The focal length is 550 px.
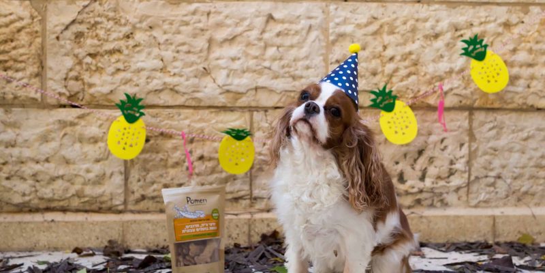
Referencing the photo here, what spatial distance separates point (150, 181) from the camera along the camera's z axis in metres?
4.07

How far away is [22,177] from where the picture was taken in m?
3.99

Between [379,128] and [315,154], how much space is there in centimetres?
152

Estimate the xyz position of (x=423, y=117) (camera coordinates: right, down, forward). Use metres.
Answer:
(1.15, -0.15, 4.18)

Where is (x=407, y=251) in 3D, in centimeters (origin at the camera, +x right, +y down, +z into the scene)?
(74, 63, 301)

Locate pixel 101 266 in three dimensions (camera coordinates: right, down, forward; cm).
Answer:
(-112, 85, 360)

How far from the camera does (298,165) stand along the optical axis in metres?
2.82

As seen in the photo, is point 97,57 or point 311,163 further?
point 97,57

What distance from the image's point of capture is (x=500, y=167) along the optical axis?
4242 millimetres

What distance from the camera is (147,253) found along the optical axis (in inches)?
156

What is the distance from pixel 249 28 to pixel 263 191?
122 cm

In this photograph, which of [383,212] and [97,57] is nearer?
[383,212]

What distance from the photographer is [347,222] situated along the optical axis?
277 cm

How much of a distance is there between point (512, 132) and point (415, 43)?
3.39 ft

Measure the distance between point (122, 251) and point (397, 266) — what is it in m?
2.03

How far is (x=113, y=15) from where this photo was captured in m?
3.96

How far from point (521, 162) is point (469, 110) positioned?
0.58 m

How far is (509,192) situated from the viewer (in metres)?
4.27

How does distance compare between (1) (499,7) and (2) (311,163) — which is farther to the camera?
(1) (499,7)

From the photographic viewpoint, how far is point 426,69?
4145 millimetres

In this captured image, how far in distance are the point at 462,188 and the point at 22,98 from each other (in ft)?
11.0
